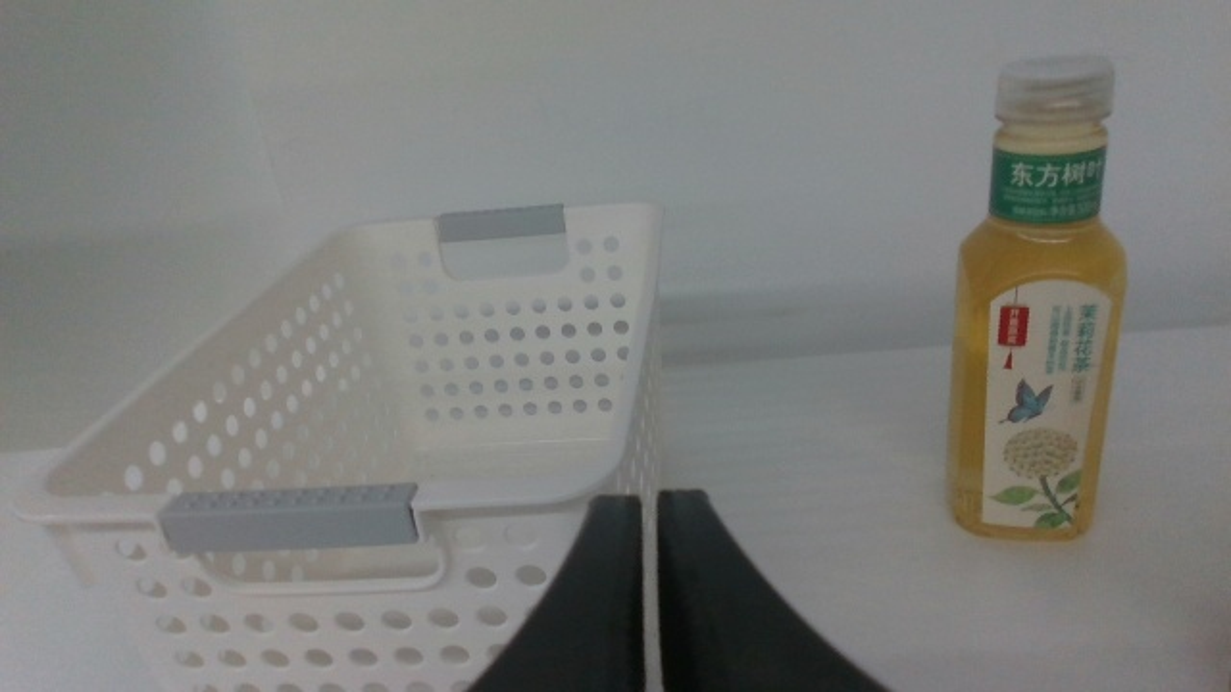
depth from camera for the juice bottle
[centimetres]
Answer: Its depth is about 33.9 centimeters.
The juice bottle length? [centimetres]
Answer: close to 20.1 centimeters
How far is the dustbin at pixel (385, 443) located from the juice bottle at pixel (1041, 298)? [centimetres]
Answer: I get 34.4 centimeters.
